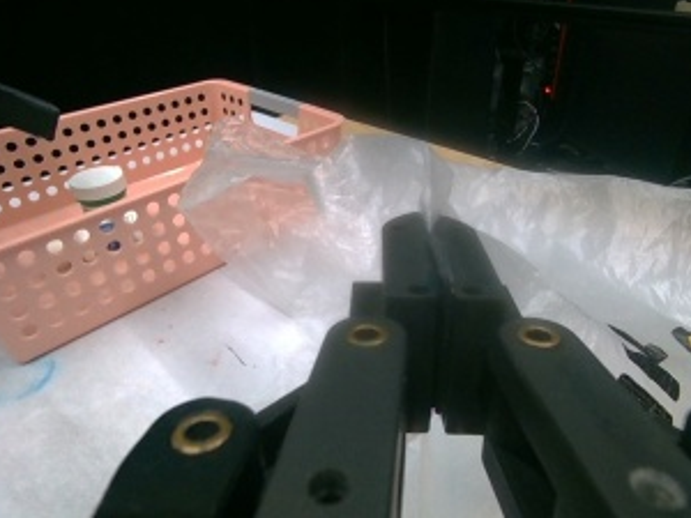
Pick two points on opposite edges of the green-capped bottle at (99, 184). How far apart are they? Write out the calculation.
True span ≈ 3.7 cm
Edges: (77, 196), (122, 174)
Span in the image = sqrt((122 - 77)^2 + (196 - 174)^2) = 50 px
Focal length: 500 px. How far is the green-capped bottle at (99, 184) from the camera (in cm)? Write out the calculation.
Distance = focal length * true span / span in the image = 500 * 3.7 / 50 = 37.0 cm
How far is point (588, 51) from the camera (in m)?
1.743
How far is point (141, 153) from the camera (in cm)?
50.6
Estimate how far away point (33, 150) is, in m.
0.442
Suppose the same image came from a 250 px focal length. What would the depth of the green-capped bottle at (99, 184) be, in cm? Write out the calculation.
Distance = focal length * true span / span in the image = 250 * 3.7 / 50 = 18.5 cm
